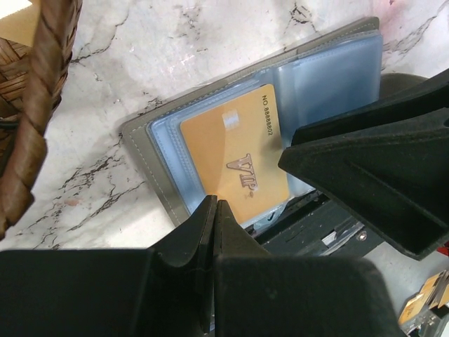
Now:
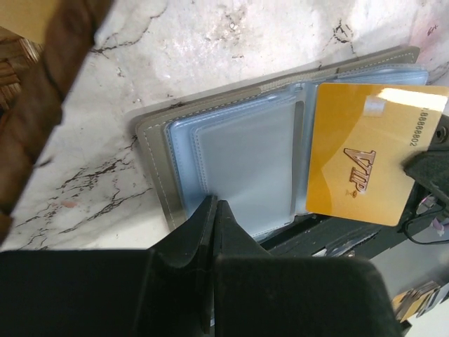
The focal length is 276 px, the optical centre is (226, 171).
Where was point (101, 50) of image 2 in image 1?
[77, 60]
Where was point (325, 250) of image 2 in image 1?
[334, 233]
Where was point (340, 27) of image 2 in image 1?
[297, 9]
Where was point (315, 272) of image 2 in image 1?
on the gripper
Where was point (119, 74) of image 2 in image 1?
[97, 79]
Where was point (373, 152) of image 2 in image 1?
moved
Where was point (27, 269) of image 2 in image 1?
on the gripper
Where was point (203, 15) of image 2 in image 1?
[162, 17]
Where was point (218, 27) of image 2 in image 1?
[178, 26]
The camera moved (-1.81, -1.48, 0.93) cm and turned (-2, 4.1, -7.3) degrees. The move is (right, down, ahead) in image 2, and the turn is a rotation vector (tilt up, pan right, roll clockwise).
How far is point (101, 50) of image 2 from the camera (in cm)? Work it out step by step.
Same point in image 1: (77, 60)
Lens distortion: small
With the camera's turn undone = (77, 60) rotated by (2, -4.1, 7.3) degrees = (65, 23)
Disparity in x = 65 − 101 = -36 px
Pixels from centre = 65 − 226 = -161 px
Depth = (focal length × move right − pixels from centre × move ahead) ÷ disparity = (276 × (-1.81) − (-161) × 0.93) ÷ (-36) = (-499.56 − (-149.73)) ÷ (-36) = -349.83 ÷ (-36) = 9.7 cm
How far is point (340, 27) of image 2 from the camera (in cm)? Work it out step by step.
Same point in image 1: (297, 9)
Lens distortion: small
With the camera's turn undone = (297, 9) rotated by (2, -4.1, 7.3) degrees = (298, 8)
Disparity in x = 298 − 340 = -42 px
Pixels from centre = 298 − 226 = 72 px
Depth = (focal length × move right − pixels from centre × move ahead) ÷ disparity = (276 × (-1.81) − 72 × 0.93) ÷ (-42) = (-499.56 − 66.96) ÷ (-42) = -566.52 ÷ (-42) = 13.5 cm
